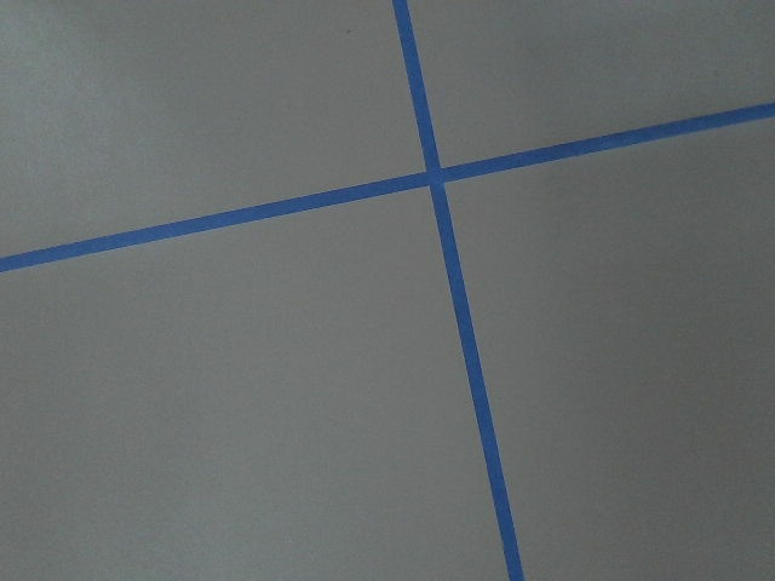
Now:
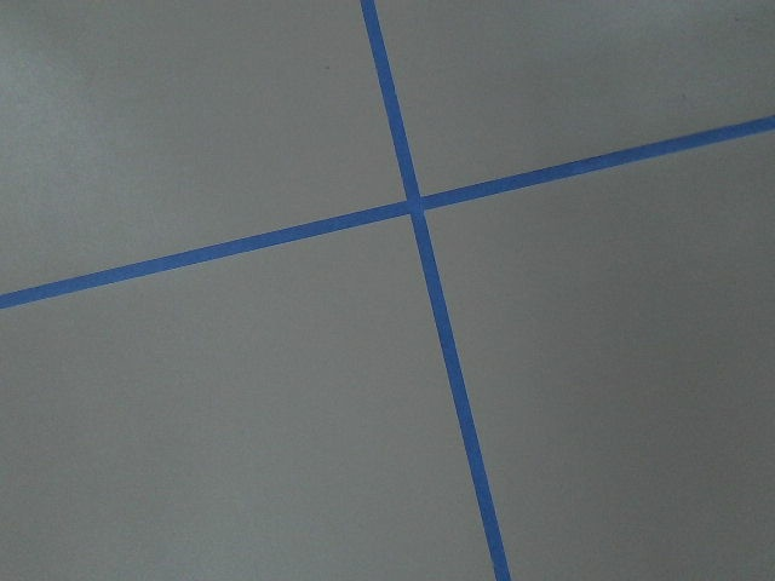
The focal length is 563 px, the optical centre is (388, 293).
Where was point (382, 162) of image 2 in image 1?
[402, 131]
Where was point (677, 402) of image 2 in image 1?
[697, 387]
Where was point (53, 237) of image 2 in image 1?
[62, 199]
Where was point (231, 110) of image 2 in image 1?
[248, 73]
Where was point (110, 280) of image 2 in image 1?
[119, 244]
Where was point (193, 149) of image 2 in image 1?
[207, 112]
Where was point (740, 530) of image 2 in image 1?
[755, 519]
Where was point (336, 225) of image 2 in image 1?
[352, 195]
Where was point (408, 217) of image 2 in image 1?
[427, 189]
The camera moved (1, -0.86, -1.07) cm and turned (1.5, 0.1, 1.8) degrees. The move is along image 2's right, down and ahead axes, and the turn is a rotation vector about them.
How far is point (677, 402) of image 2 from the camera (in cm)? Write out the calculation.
In image 1: (697, 387)
Lens distortion: small
Corrected for the turn = (697, 387) rotated by (-1.5, -0.1, -1.8) degrees = (700, 392)
Parallax in x = 700 - 677 = 23 px
Pixels from centre = 700 - 388 = 312 px
Depth = (focal length × move right - pixels from centre × move ahead) / parallax = (563 × 1 - 312 × (-1.07)) / 23 = (563 - (-333.84)) / 23 = 896.84 / 23 = 39.0 cm
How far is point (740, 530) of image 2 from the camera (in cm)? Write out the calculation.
In image 1: (755, 519)
Lens distortion: small
Corrected for the turn = (755, 519) rotated by (-1.5, -0.1, -1.8) degrees = (765, 524)
Parallax in x = 765 - 740 = 25 px
Pixels from centre = 765 - 388 = 377 px
Depth = (focal length × move right - pixels from centre × move ahead) / parallax = (563 × 1 - 377 × (-1.07)) / 25 = (563 - (-403.39)) / 25 = 966.39 / 25 = 38.7 cm
